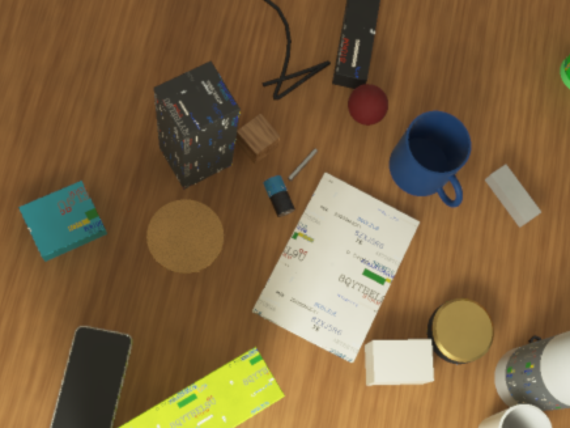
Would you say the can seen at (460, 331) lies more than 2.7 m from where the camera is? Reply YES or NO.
NO.
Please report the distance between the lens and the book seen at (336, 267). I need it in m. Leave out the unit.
1.114
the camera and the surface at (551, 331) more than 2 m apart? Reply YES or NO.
NO.
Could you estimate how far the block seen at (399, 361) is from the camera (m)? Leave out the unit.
1.048
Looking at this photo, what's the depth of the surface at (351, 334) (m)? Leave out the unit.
1.092
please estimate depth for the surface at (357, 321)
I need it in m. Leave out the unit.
1.098
